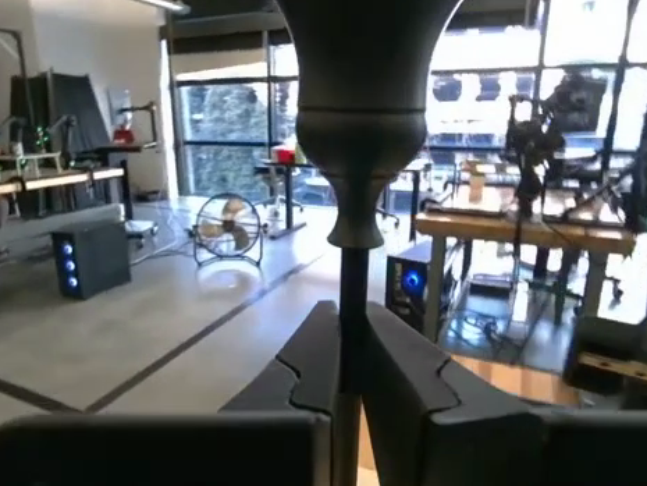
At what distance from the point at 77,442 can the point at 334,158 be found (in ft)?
0.212

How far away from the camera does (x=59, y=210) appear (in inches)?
137.87

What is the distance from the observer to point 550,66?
4039mm

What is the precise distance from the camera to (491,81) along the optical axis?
168.38 inches

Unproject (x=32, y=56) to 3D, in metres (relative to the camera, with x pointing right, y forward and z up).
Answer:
(-3.013, 4.536, 1.932)

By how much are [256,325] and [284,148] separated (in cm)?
211.7

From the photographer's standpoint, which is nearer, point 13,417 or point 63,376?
point 13,417

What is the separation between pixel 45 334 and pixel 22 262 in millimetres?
1636

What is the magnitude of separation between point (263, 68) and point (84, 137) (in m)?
2.054

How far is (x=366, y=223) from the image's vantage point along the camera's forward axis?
0.301ft

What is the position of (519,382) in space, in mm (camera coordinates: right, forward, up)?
(302, 699, -215)

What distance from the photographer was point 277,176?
16.013ft

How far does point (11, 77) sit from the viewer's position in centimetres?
442.4

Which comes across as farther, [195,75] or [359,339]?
[195,75]

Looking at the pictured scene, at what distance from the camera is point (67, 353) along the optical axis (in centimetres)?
251.7

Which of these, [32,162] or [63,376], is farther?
[32,162]

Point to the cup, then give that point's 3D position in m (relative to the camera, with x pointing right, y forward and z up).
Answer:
(355,75), at (0.006, 0.080, 0.030)

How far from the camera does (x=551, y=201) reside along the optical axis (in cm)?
198.8
